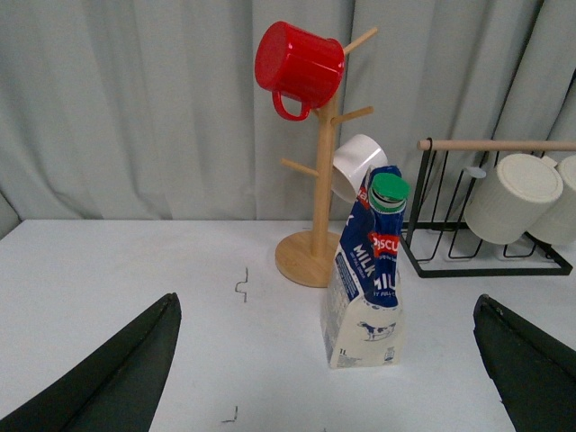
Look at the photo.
Shifting the cup which way, left or right in the camera view, would widen the horizontal gap between it and the red mug?
Right
If the image centre were the origin and the x-axis pointed right, would the cup's x value be negative or positive?
Positive
If a portrait-mode effect kept the foreground crisp and blurred the background, which of the red mug or the wooden mug tree would end up sharper?
The red mug
If the arm drove the camera straight at either of the red mug or the wooden mug tree at the same speed, which would leave more time to stop before impact?
The wooden mug tree
A horizontal line sweeps up the photo from the bottom edge. Which of the red mug or the wooden mug tree does it touch first?
The wooden mug tree
Cropping away the upper part of the picture bit by bit, which of the red mug or the wooden mug tree is the last to remain?
The wooden mug tree
